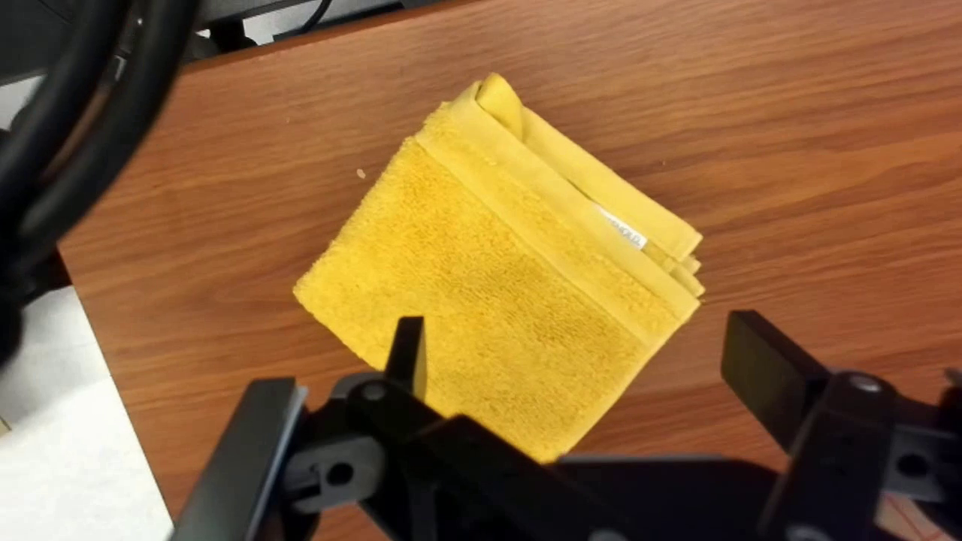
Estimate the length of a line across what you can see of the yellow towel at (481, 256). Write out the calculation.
Actual size ~ 17.0 cm
Endpoints: (380, 177), (633, 376)
Size in the image = sqrt((633 - 380)**2 + (376 - 177)**2) = 322 px
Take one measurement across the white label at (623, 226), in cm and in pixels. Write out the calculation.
Actual size ~ 2.9 cm
Endpoints: (603, 208), (643, 245)
Size in the image = sqrt((643 - 603)**2 + (245 - 208)**2) = 54 px
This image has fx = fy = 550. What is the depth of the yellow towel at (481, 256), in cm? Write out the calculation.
Distance = focal length * actual size / size in the image = 550 * 17.0 / 322 = 29.0 cm
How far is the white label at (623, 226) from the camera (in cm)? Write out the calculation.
Distance = focal length * actual size / size in the image = 550 * 2.9 / 54 = 29.5 cm
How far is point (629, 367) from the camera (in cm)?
29.6
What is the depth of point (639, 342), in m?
0.293
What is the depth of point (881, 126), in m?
0.302
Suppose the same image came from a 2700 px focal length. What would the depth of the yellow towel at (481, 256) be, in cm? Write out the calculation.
Distance = focal length * actual size / size in the image = 2700 * 17.0 / 322 = 142.5 cm
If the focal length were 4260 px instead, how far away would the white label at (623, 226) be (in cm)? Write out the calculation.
Distance = focal length * actual size / size in the image = 4260 * 2.9 / 54 = 228.8 cm
